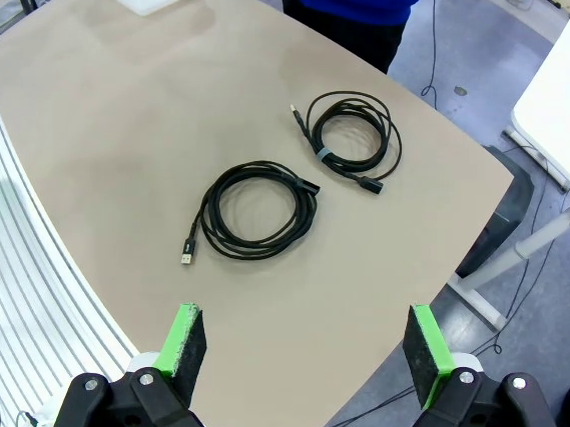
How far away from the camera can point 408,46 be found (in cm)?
205.4

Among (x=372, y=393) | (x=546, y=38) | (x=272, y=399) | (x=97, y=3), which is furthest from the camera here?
(x=546, y=38)

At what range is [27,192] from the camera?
0.66m

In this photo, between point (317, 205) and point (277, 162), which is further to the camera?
point (277, 162)

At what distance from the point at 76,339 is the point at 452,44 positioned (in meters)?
2.59

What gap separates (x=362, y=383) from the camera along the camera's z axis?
1.300 ft

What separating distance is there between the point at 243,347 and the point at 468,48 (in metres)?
2.53

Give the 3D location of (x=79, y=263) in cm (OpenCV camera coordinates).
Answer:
(-28.8, 6.9, 44.9)

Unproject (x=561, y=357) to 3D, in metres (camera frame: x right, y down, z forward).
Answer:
(1.235, 0.643, 1.186)

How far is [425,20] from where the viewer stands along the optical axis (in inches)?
87.68

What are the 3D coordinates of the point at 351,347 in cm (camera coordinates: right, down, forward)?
(8.0, 16.3, 41.6)

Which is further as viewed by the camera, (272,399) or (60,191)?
(60,191)

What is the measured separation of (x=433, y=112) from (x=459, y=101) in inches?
60.97

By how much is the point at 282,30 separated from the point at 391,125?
31.9cm

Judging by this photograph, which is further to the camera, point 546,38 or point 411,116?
point 546,38

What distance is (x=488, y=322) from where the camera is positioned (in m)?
1.27

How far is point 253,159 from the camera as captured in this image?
527mm

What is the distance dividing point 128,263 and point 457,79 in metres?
2.15

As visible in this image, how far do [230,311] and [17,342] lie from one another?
0.47 m

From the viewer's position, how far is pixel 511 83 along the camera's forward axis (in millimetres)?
1992

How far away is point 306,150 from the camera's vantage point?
537mm

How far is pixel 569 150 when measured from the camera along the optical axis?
58.4 centimetres

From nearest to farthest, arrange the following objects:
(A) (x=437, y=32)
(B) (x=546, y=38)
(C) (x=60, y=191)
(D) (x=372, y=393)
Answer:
(C) (x=60, y=191), (D) (x=372, y=393), (A) (x=437, y=32), (B) (x=546, y=38)
